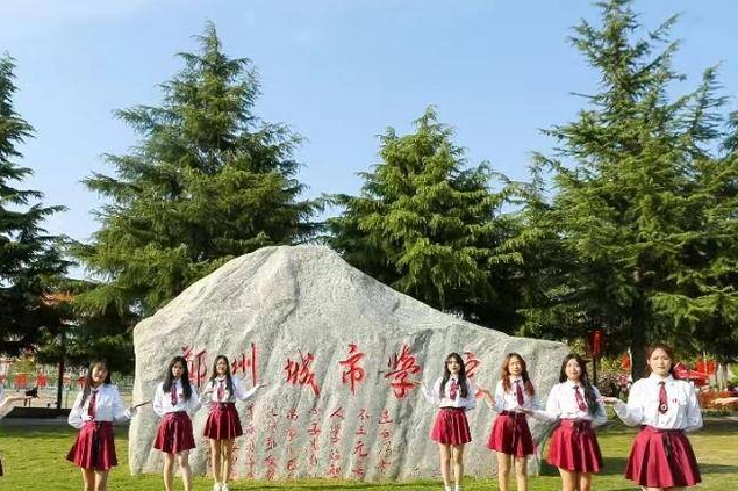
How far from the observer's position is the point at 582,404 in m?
6.93

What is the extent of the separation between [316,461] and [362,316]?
224 centimetres

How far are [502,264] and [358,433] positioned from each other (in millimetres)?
12112

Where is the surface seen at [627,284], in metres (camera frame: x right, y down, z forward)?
(6.90, 1.10, 21.32)

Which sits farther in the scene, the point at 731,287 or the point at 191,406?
the point at 731,287

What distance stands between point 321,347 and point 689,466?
6.36m

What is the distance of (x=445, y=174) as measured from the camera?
22.8 meters

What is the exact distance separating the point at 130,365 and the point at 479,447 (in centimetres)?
1419

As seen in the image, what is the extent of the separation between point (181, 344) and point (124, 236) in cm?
1133

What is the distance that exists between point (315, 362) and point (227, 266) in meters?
2.29

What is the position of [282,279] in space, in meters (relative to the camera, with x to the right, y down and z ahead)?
(-1.36, 0.54, 11.85)

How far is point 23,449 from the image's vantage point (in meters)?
13.8

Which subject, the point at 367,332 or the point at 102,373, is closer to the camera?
the point at 102,373

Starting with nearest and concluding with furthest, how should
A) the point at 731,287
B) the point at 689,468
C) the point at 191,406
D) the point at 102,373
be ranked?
the point at 689,468
the point at 102,373
the point at 191,406
the point at 731,287

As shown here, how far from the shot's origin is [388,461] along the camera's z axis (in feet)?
36.0

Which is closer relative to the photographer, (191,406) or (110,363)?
(191,406)

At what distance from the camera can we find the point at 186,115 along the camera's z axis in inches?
897

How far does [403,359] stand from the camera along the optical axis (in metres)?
11.3

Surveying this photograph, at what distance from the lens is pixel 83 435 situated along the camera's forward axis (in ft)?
21.6

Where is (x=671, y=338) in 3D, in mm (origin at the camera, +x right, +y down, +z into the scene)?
(8367, 2632, 22090)

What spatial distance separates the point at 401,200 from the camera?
22.5m

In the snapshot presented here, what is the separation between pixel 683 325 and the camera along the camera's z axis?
21.1m

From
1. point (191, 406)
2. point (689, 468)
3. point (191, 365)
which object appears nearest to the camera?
point (689, 468)
